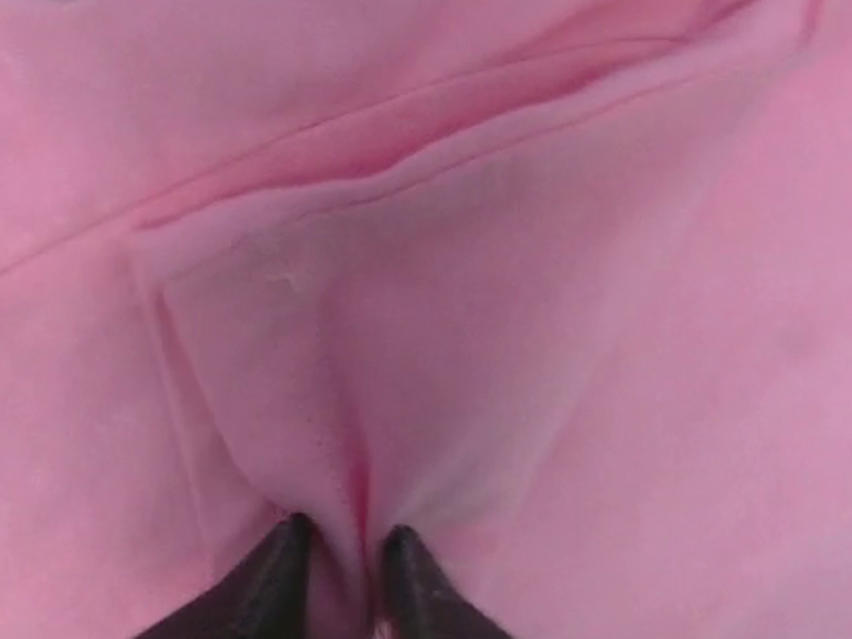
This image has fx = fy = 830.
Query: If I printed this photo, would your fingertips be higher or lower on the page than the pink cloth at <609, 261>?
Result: Lower.
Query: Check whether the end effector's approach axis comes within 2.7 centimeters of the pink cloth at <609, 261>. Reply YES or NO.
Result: NO
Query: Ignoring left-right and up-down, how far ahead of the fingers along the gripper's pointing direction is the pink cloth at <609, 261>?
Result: About 36 millimeters.
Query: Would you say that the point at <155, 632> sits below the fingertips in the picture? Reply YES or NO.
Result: YES.
